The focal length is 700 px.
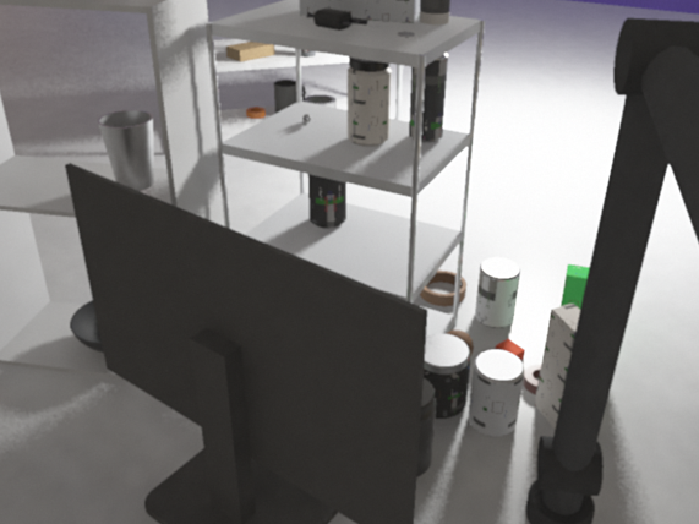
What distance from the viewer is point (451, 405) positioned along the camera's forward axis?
42.10 inches

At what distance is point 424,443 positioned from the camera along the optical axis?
3.142 feet

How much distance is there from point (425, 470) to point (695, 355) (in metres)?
0.56

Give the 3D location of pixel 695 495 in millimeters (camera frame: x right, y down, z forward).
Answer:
(475, 319, 960)

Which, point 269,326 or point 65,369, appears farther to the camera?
point 65,369

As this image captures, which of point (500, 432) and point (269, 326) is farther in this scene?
point (500, 432)

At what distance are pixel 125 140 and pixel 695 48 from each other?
0.77 meters

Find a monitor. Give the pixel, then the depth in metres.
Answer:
[261, 378], 0.800 metres

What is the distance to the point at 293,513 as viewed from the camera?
93.3cm

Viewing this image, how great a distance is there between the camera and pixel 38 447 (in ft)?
3.44

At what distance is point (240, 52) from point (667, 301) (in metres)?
1.25

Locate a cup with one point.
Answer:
(130, 147)

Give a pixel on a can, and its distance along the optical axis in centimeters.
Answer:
(496,393), 100.8 centimeters

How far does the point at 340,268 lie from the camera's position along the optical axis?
3.581ft

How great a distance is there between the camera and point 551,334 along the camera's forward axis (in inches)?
40.38

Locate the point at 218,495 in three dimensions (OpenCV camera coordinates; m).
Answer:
(-0.165, 0.296, 0.923)

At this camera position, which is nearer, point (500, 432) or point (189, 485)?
point (189, 485)

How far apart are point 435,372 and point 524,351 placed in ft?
0.77

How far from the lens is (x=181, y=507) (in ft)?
3.10

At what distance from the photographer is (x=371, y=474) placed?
29.44 inches
